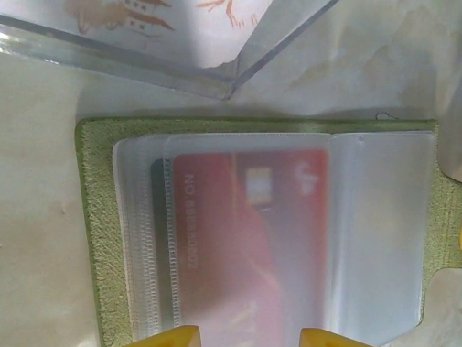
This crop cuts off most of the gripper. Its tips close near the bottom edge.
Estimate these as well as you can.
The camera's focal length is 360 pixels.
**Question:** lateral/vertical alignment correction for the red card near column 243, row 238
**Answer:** left by 0.2 centimeters and up by 1.8 centimeters

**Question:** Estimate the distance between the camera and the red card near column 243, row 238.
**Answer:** 10.8 centimeters

